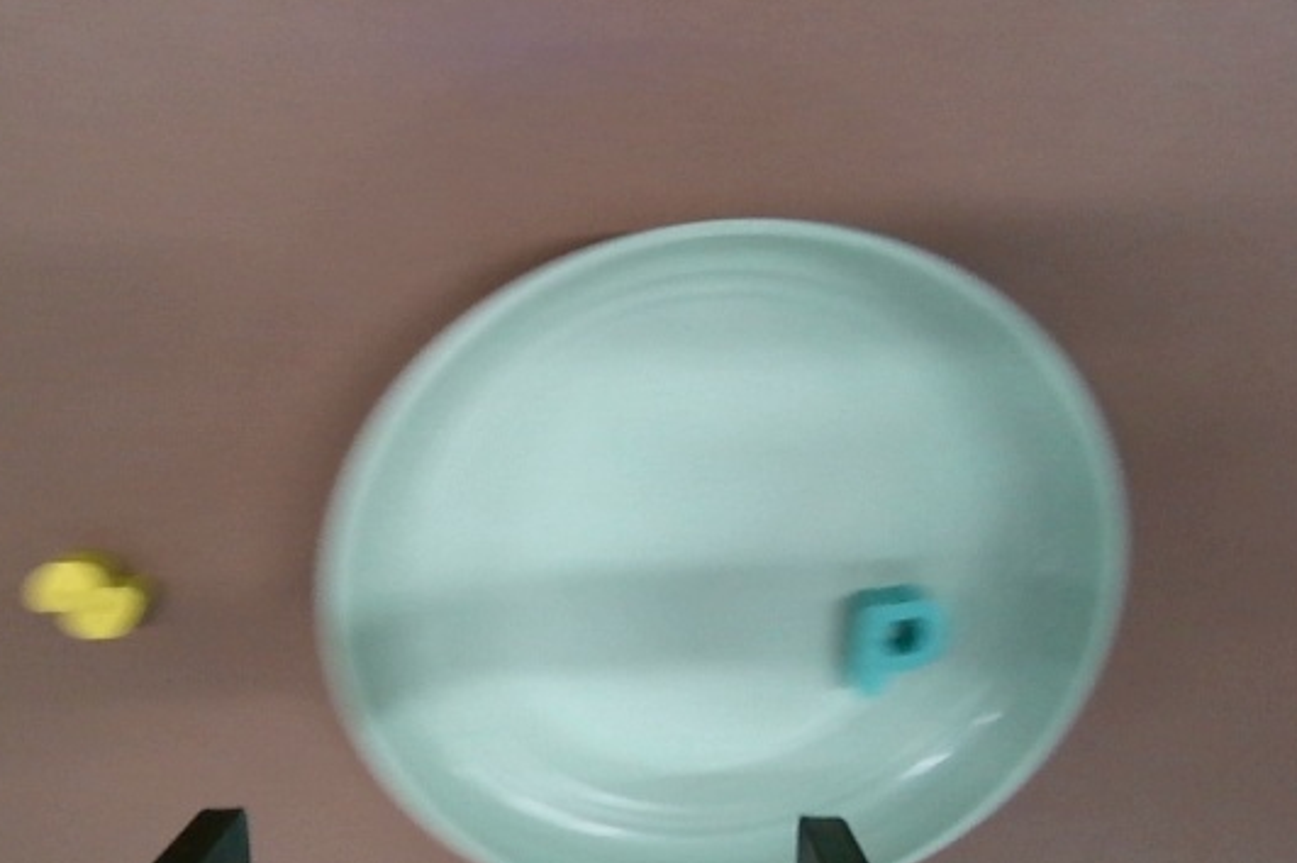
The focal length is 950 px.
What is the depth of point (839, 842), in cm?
13.6
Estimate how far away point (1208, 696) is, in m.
0.283
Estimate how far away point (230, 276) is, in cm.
22.5
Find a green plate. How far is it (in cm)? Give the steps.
Position in the image: (637, 469)
Endpoints: (333, 691), (1111, 443)
Apparent size = √((1111 − 333)² + (691 − 443)²) = 817 px
Real size ≈ 19.8 cm
Distance = focal length × real size / apparent size = 950 × 19.8 / 817 = 23.0 cm
